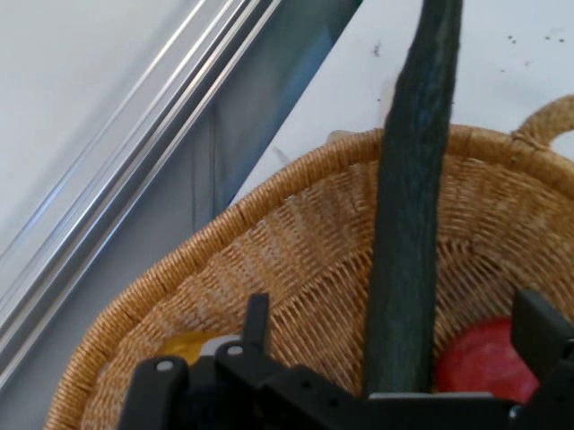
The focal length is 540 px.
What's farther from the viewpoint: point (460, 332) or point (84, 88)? Point (84, 88) is farther.
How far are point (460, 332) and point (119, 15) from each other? Just about 0.445 m.
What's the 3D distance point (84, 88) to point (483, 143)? That's roughly 0.396 m.
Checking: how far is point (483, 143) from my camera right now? Somewhere near 0.320 m.
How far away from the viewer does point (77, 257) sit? Looks like 0.510 m.
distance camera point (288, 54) I'd say 0.794 m.
